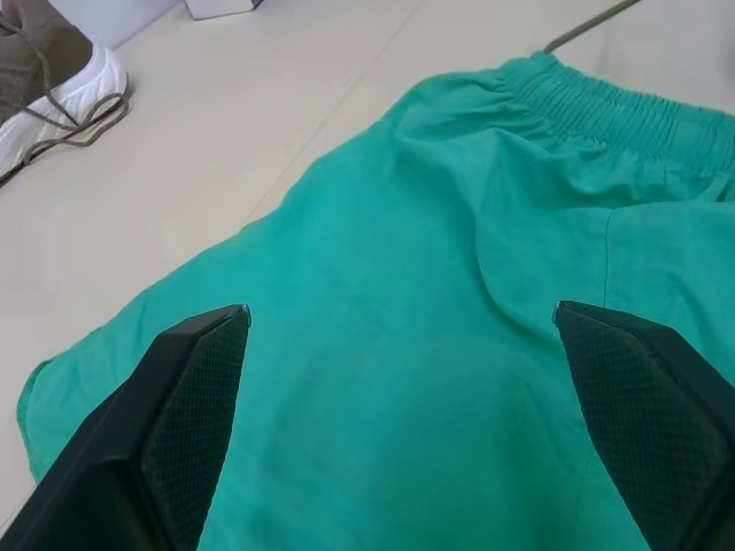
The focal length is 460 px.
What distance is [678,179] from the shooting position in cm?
19.8

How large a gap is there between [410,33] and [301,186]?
0.902 ft

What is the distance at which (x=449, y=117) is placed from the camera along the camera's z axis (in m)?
0.25

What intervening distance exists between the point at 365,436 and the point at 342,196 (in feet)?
0.41

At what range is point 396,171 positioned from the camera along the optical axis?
235 millimetres

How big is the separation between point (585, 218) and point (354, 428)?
5.11 inches

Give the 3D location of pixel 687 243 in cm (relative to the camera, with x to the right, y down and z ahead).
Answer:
(12.1, -1.3, 17.2)

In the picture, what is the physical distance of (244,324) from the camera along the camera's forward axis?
0.331 ft

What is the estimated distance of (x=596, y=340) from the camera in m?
0.09

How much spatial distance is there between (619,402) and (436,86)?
0.24m

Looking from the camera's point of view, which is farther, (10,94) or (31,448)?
(10,94)

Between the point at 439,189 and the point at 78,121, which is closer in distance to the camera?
the point at 439,189

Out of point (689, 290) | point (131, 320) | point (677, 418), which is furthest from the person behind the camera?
point (131, 320)

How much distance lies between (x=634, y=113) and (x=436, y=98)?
10.4 cm

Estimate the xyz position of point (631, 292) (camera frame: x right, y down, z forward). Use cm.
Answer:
(9.8, 0.6, 16.9)

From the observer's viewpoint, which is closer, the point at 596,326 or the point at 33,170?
the point at 596,326

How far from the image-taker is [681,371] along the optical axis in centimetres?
6.6

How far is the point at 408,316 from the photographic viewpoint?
187 mm

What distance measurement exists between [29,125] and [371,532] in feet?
1.62

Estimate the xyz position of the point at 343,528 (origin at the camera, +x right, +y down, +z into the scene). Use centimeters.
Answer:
(-0.8, 7.9, 14.1)

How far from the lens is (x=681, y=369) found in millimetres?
66

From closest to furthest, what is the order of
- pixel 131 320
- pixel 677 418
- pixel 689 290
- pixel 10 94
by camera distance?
pixel 677 418 → pixel 689 290 → pixel 131 320 → pixel 10 94

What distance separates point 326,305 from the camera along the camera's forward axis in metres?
0.20
